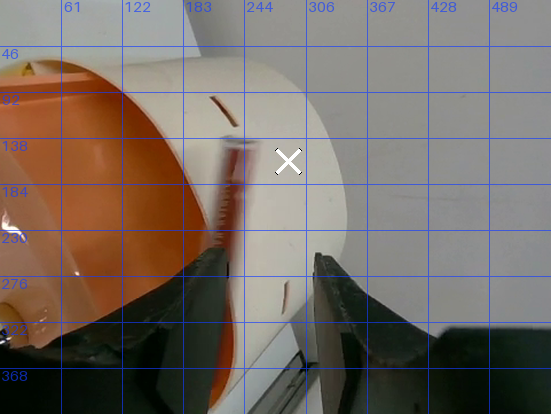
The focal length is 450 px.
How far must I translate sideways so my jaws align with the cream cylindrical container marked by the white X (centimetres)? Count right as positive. 0.7
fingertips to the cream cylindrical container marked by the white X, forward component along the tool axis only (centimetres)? 12.1
